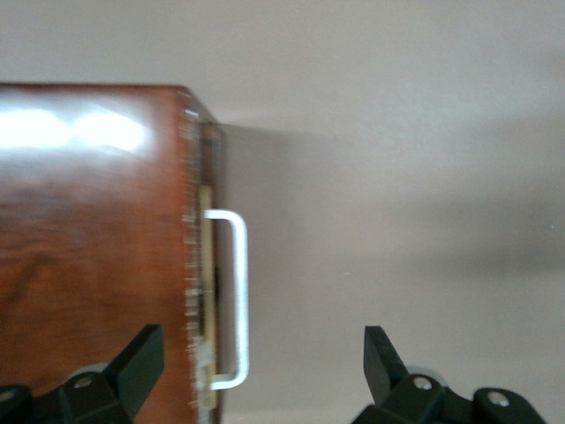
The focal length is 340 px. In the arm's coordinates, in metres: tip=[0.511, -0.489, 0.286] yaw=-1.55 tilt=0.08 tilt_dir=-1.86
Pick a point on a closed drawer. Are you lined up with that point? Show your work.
Closed drawer: pixel (205, 292)
Going straight down, the gripper lands at: (260, 237)
Gap right in the image ≈ -0.047 m
Gap up in the image ≈ -0.015 m
Image right, in the arm's axes = (cos(yaw), sin(yaw)) = (cos(-1.55), sin(-1.55)) = (0.021, -1.000)
Image up, in the arm's axes = (-sin(yaw), cos(yaw)) = (1.000, 0.021)
Move = gap right × image right + gap up × image up = -0.047 × (0.021, -1.000) + (-0.015) × (1.000, 0.021) = (-0.016, 0.047) m
Target = tip + move = (0.511, -0.489) + (-0.016, 0.047) = (0.495, -0.442) m
Distance to move = √((-0.016)² + 0.047²) = 0.050 m
Lined up (within 0.02 m)? 0.050 ≥ 0.02, so no
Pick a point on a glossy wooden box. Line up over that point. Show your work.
Glossy wooden box: pixel (89, 221)
Going straight down, the gripper lands at: (260, 237)
Gap right in the image ≈ -0.115 m
Gap up in the image ≈ 0.053 m
Image right, in the arm's axes = (cos(yaw), sin(yaw)) = (cos(-1.55), sin(-1.55)) = (0.021, -1.000)
Image up, in the arm's axes = (-sin(yaw), cos(yaw)) = (1.000, 0.021)
Move = gap right × image right + gap up × image up = -0.115 × (0.021, -1.000) + 0.053 × (1.000, 0.021) = (0.051, 0.116) m
Target = tip + move = (0.511, -0.489) + (0.051, 0.116) = (0.562, -0.373) m
Distance to move = √(0.051² + 0.116²) = 0.127 m
Lined up before moving (within 0.02 m)? 0.127 ≥ 0.02, so no
